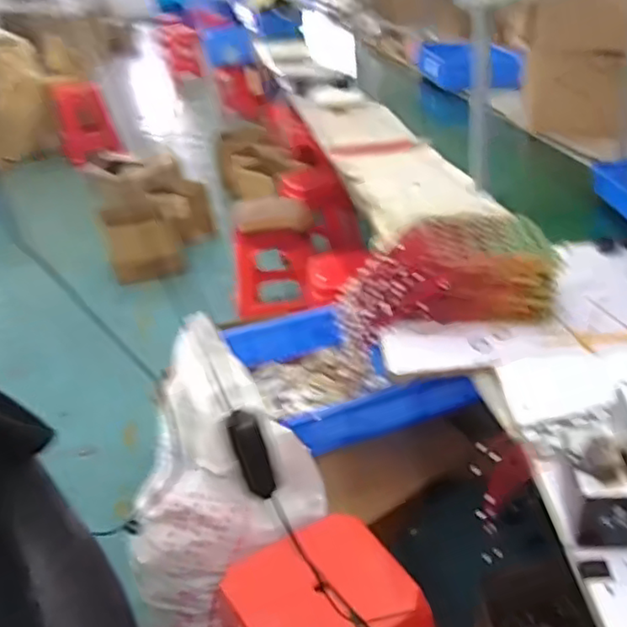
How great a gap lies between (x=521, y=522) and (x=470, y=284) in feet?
1.716

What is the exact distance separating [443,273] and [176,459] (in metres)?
0.561

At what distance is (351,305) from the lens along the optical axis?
46.78 inches

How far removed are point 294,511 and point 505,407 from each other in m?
0.473

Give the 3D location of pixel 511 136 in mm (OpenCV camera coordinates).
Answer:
(705, -615, 2245)

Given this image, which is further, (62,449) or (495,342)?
(62,449)

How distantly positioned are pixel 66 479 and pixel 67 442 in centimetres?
13.7

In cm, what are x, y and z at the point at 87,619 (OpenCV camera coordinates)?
(-31.2, 42.6, 86.8)

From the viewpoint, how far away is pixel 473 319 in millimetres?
1085

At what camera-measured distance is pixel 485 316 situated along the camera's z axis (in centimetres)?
107.6

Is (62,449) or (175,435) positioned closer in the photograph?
(175,435)

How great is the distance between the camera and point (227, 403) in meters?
1.151

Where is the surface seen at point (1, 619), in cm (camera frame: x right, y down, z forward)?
(-34.8, 34.6, 71.6)

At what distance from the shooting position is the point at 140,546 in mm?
1176

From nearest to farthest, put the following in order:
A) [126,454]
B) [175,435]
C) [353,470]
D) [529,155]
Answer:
[175,435]
[353,470]
[529,155]
[126,454]

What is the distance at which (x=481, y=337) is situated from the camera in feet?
3.552

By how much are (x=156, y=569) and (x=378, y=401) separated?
1.813 ft

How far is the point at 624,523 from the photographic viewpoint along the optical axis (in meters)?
0.618

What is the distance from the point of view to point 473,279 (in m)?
1.058

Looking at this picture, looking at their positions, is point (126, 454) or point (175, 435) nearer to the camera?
point (175, 435)

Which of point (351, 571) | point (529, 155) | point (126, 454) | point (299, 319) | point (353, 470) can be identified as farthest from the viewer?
point (126, 454)

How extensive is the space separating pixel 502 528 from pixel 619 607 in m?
0.668

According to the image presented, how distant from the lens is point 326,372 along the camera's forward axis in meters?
1.594
